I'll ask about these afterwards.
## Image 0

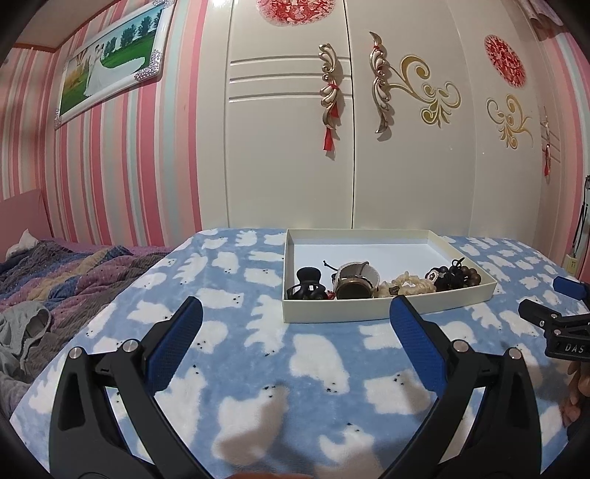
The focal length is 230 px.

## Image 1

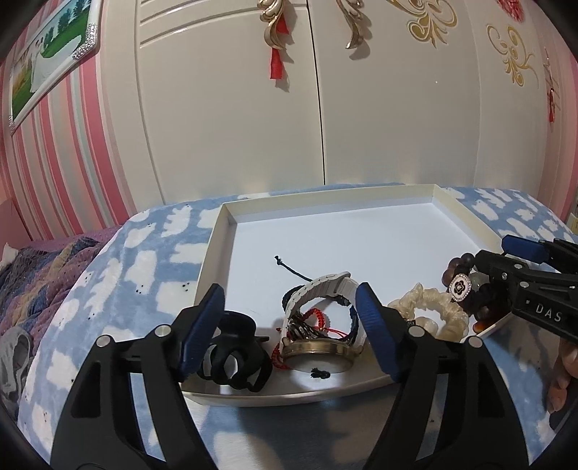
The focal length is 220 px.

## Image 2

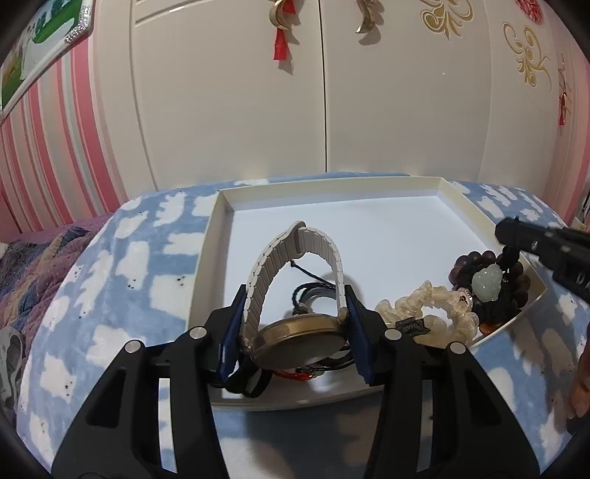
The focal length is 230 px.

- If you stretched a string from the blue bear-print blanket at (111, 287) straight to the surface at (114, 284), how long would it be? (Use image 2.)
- around 6 mm
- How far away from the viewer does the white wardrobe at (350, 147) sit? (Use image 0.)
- around 502 mm
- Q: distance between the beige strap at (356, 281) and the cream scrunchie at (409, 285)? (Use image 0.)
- around 79 mm
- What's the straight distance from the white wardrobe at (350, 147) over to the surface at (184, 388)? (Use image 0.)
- around 544 mm
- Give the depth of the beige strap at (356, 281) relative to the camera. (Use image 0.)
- around 251 mm
